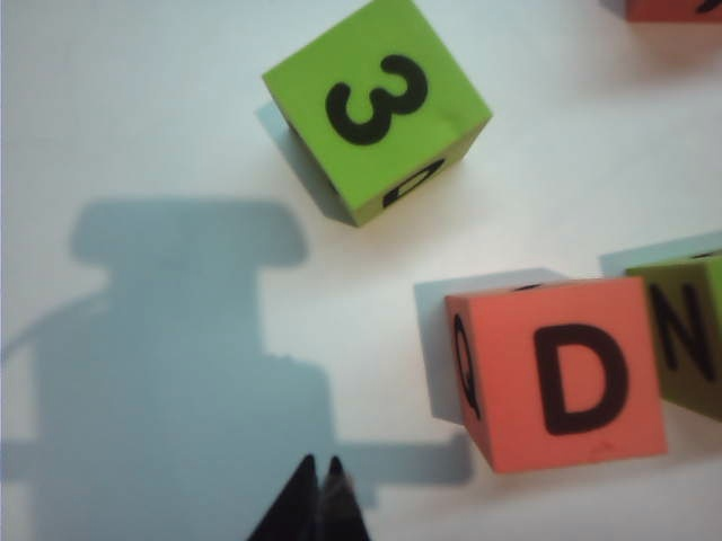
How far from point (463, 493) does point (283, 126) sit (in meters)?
0.157

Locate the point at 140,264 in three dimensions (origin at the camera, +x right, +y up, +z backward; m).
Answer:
(-0.089, 0.003, -0.198)

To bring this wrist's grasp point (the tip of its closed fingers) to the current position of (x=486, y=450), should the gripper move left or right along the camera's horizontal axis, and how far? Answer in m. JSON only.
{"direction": "right", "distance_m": 0.044}

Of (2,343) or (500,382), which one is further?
(2,343)

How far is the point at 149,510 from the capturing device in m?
0.195

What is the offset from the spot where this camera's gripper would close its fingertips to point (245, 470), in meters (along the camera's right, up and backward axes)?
(-0.038, -0.037, -0.100)

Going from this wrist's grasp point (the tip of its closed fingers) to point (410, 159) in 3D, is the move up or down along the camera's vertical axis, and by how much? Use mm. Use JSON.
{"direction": "up", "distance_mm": 71}

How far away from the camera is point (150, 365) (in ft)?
0.645

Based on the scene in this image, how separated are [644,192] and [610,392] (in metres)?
0.092

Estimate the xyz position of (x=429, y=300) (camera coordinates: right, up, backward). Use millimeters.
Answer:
(23, -11, -198)

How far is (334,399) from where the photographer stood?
19.6cm

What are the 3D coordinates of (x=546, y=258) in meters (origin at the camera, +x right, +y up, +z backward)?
(0.068, 0.005, -0.199)

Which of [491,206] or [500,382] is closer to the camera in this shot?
[500,382]

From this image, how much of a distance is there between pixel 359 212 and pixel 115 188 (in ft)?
0.343

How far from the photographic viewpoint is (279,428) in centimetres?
19.6

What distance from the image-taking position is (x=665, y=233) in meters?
0.199

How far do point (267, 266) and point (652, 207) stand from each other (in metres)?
0.151

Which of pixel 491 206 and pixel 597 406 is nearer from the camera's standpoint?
pixel 597 406

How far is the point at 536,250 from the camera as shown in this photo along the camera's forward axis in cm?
19.9

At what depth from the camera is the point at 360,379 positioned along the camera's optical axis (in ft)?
0.644

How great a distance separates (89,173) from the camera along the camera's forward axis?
0.200 meters

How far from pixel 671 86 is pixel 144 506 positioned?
0.260m

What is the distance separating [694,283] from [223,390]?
0.165 m

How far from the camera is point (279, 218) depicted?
0.654 ft

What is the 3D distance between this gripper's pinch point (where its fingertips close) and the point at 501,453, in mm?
69
